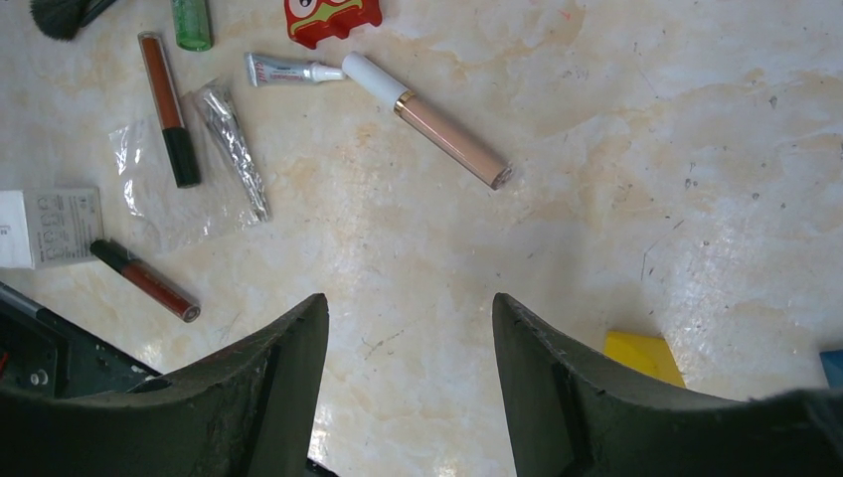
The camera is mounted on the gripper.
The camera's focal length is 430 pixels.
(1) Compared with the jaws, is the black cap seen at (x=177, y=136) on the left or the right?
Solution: Left!
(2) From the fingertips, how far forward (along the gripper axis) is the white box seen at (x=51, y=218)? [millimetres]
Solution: Approximately 126 mm.
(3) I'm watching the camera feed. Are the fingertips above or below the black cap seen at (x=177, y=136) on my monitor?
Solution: Below.
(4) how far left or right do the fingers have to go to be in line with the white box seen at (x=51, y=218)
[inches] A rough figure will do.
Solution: 10 in to the left.
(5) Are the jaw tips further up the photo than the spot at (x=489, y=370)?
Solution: Yes.
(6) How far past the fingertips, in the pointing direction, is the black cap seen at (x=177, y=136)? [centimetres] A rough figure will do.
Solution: About 15 cm.
